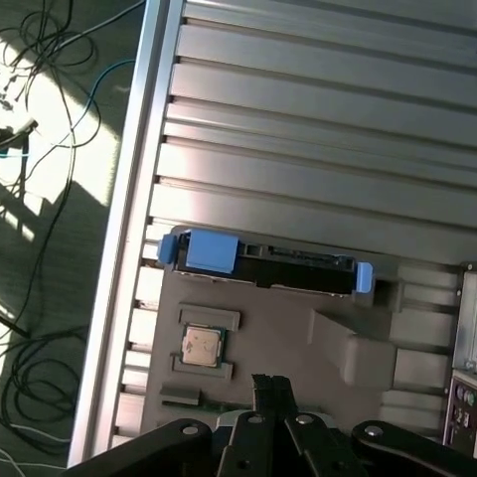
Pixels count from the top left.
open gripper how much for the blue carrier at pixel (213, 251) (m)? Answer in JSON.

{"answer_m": 0.024}

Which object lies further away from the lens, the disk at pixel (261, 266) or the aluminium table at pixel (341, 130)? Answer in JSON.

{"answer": "aluminium table"}

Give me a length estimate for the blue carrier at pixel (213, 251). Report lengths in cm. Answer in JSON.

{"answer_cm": 11.6}

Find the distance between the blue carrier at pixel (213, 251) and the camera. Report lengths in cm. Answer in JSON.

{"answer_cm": 21.5}

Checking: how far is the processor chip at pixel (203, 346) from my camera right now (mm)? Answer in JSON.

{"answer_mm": 351}

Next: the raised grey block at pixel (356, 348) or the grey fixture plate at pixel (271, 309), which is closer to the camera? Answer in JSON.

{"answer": "raised grey block"}

